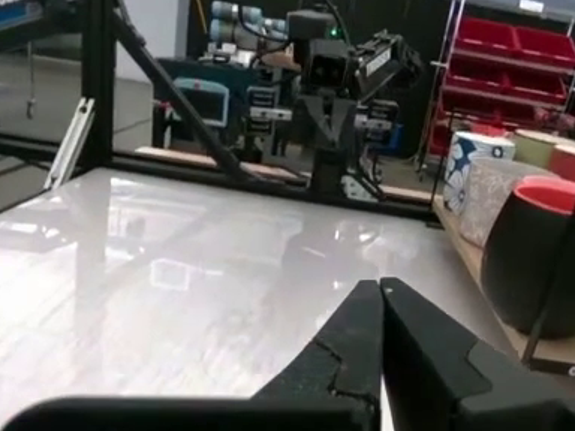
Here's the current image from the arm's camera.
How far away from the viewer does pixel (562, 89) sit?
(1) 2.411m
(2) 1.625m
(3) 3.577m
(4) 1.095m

3

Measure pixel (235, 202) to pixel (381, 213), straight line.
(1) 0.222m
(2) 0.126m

1

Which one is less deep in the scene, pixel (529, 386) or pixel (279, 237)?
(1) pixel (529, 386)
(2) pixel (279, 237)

1

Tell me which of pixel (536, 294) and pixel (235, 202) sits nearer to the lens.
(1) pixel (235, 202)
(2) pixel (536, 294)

2

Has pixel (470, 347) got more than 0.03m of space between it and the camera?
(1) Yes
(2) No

1

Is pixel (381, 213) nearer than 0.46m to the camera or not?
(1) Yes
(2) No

2

